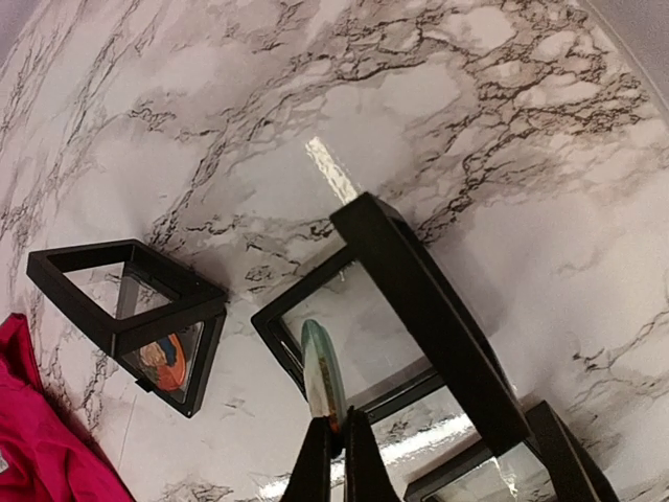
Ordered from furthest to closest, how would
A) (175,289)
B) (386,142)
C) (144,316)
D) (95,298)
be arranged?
(95,298) → (175,289) → (386,142) → (144,316)

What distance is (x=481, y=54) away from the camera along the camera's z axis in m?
0.128

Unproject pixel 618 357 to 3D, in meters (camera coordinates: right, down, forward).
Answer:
(0.127, 0.047, 0.116)

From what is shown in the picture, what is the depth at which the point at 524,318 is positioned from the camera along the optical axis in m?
0.130

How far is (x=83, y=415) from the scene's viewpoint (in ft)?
0.753

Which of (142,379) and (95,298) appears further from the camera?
(95,298)

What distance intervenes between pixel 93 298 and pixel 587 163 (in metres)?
0.288

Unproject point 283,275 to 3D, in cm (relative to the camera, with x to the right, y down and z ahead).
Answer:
(-1.9, 1.2, 16.2)

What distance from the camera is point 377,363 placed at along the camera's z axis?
5.88 inches

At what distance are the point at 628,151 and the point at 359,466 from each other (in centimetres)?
15.5

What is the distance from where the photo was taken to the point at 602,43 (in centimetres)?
10.9

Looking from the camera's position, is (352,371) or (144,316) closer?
(144,316)

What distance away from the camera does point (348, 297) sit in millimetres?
152

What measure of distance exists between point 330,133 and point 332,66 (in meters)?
0.032

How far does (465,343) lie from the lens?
6.9 centimetres

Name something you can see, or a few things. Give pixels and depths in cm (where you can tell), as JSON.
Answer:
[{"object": "round greenish brooch", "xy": [322, 370], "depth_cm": 9.3}, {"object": "open black frame case", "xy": [298, 315]}]

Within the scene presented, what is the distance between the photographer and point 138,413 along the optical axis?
0.667 ft
